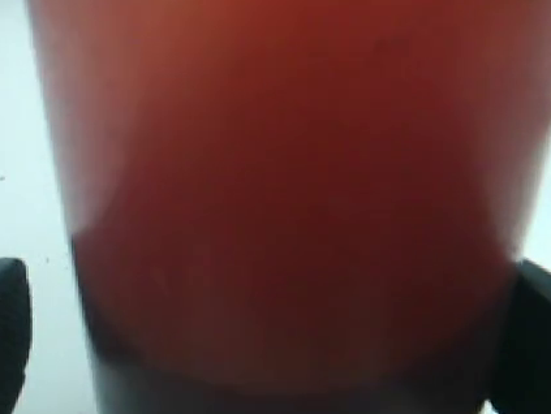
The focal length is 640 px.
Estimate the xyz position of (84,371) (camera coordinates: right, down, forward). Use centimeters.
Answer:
(-4.9, 4.2, 16.7)

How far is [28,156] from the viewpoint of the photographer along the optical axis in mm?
231

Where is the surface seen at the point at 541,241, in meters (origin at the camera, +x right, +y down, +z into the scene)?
(0.079, 0.010, 0.199)

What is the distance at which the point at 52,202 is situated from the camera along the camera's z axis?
0.213 meters

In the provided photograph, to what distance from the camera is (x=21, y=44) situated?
0.960ft

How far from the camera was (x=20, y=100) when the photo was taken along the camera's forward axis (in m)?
0.258

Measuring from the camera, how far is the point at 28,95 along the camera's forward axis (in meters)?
0.261

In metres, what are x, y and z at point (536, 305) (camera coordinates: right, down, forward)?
(0.037, 0.014, 0.095)

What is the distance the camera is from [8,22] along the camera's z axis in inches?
12.13

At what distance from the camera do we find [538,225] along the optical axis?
0.670ft

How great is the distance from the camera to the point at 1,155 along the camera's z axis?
9.13 inches

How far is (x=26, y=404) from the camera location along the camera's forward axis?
16.0 cm

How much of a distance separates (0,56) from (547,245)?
23.8 cm
